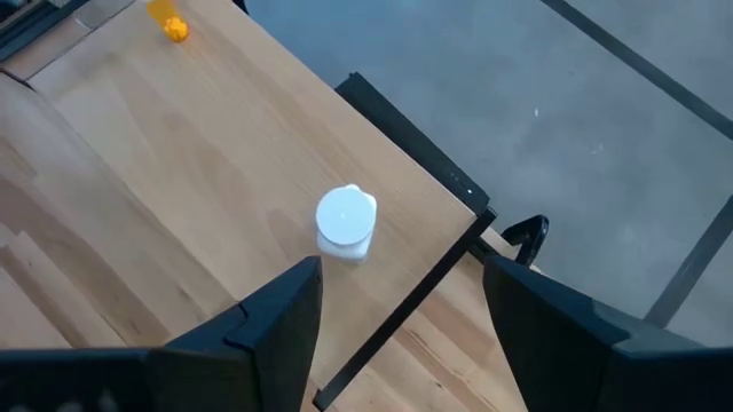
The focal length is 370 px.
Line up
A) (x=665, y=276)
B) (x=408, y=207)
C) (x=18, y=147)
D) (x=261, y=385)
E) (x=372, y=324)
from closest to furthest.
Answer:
(x=261, y=385), (x=372, y=324), (x=408, y=207), (x=18, y=147), (x=665, y=276)

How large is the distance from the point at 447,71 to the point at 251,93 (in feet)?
4.22

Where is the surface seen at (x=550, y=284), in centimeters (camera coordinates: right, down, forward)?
(4.0, 1.8, 8.4)

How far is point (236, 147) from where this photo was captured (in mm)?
333

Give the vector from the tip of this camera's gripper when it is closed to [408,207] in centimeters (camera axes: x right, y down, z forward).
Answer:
(1.9, -1.8, 22.0)

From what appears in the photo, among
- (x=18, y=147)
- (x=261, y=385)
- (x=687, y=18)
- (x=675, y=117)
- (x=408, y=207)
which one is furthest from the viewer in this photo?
(x=687, y=18)

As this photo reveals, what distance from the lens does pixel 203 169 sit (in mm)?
328

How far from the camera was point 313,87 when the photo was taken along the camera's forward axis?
13.77 inches

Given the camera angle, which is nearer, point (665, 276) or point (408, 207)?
point (408, 207)

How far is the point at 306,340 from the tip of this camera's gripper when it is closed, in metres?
0.04

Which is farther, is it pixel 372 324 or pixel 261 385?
pixel 372 324

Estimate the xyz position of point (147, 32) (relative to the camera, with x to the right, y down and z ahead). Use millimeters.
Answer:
(-220, -169, 354)

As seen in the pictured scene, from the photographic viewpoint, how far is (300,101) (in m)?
0.35

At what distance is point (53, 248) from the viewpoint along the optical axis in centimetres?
45.3

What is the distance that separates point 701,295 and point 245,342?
5.884 ft

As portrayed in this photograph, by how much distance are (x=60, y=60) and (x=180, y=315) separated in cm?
29.1

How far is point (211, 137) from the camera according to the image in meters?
0.33

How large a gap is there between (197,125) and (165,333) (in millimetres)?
259

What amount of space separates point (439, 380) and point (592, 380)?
1.361 ft

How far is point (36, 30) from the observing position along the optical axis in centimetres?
51.3

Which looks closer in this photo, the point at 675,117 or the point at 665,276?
the point at 665,276

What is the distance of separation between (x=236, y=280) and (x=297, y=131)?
14.2 centimetres

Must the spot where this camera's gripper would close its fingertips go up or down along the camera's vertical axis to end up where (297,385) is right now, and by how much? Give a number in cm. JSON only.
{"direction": "down", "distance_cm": 2.0}

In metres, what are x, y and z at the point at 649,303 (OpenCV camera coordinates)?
(0.993, 0.349, 1.325)

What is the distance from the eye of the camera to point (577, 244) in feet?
4.45

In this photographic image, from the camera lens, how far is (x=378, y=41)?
150.4 centimetres

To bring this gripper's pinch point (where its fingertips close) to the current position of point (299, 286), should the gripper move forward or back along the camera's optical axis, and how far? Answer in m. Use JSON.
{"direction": "back", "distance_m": 0.028}
